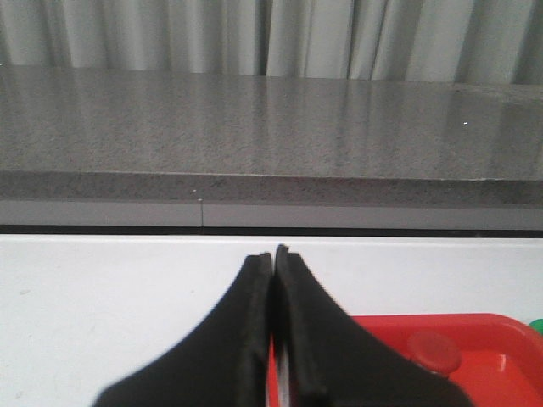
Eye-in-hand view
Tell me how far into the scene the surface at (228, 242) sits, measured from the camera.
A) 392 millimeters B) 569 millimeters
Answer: B
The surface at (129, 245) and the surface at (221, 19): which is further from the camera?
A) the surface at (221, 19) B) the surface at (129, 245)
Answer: A
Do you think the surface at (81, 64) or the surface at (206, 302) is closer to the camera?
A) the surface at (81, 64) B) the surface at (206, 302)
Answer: B
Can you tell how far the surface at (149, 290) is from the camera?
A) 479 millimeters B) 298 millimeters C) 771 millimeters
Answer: A
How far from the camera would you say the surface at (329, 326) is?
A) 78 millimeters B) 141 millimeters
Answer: A
